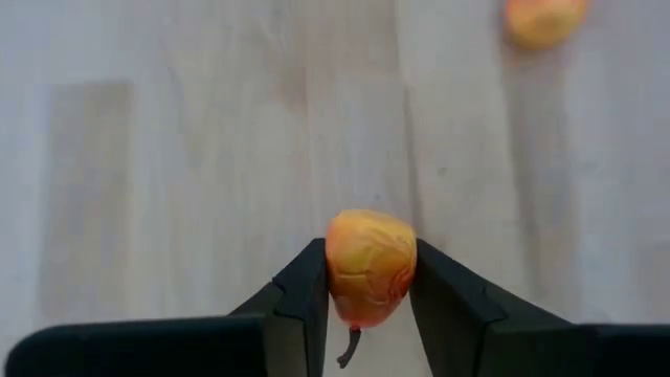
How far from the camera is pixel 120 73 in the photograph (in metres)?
0.176

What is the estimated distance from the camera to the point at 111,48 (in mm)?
178

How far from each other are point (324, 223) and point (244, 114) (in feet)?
0.219

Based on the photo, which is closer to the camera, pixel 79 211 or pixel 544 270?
pixel 544 270

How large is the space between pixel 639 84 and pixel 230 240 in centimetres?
19.9

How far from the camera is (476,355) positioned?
6.3 centimetres

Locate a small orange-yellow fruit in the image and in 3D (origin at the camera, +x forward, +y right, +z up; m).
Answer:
(369,265), at (0.088, 0.008, -0.019)

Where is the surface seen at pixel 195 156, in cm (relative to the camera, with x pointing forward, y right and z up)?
(16.7, -7.0, 1.8)

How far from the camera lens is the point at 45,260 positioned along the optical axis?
169mm

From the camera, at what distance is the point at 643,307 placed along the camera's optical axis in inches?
5.52

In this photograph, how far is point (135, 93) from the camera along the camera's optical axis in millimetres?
174

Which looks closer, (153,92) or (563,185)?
(563,185)

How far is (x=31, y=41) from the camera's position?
183mm

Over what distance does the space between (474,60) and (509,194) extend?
2.55 inches

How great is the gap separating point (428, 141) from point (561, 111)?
6.1cm

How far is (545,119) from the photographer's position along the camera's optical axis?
153mm

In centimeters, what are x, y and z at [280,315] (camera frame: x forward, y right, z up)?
(6.1, -1.0, -2.2)
